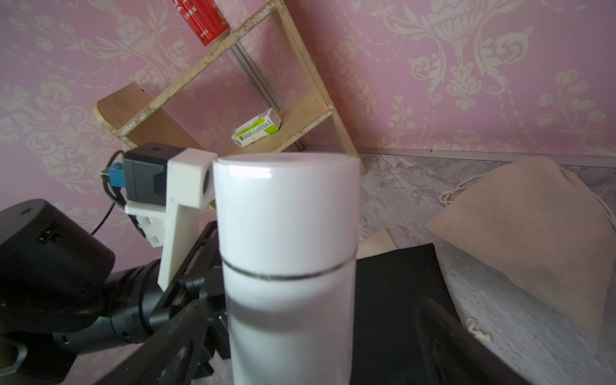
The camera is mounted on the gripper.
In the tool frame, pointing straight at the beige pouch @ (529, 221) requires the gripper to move down.
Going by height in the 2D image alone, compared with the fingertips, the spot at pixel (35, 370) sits lower.
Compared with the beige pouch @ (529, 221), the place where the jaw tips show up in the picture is lower.
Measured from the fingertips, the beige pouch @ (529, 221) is 36.6 cm away.
